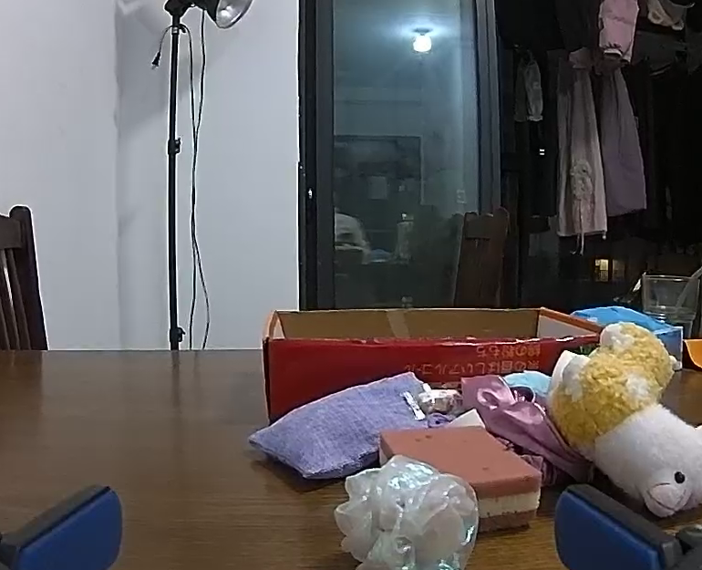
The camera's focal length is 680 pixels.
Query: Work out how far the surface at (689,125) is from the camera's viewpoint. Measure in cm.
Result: 323.6
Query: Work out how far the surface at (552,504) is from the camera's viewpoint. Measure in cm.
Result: 36.7
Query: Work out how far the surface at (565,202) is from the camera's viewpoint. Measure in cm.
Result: 334.2
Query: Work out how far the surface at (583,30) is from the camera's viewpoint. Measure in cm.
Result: 264.7
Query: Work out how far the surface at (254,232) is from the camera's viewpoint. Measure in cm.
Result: 210.5
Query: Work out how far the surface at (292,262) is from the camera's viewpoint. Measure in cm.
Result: 212.0
